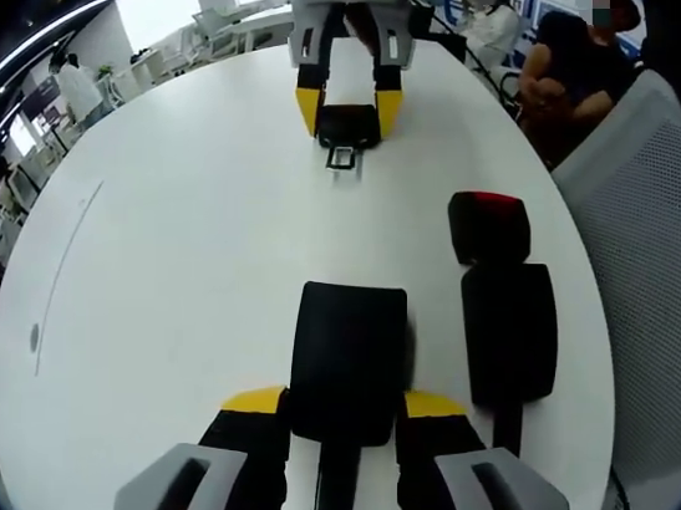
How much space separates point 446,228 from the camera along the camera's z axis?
0.174 meters

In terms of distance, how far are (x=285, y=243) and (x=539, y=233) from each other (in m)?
0.197

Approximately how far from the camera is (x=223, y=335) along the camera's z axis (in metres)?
0.146

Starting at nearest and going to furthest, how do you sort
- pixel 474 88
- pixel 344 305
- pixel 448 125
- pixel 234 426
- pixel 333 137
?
pixel 234 426
pixel 344 305
pixel 333 137
pixel 448 125
pixel 474 88

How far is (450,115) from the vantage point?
248mm

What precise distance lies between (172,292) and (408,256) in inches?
6.58

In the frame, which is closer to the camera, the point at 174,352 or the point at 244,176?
the point at 174,352

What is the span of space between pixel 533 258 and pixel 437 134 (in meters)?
0.146

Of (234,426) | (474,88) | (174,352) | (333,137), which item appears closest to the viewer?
(234,426)

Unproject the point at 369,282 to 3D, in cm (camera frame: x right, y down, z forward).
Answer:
(1.7, 1.7, 15.8)

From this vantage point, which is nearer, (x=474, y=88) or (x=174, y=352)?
(x=174, y=352)

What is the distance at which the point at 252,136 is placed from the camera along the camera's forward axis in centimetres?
24.5

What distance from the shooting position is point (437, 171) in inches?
7.94

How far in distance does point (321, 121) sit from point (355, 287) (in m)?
0.165

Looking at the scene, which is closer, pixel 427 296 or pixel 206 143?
pixel 427 296

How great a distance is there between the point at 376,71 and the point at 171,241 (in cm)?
22.3

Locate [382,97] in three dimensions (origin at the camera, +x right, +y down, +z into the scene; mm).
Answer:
(36, -135, 195)

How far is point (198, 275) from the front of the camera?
6.60 inches

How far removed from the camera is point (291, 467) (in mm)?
107

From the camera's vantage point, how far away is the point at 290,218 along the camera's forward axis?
18.6 cm

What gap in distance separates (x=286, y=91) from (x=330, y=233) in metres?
0.243

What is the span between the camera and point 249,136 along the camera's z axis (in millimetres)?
246

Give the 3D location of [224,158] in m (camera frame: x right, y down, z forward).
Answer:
(-0.113, -0.096, 0.230)
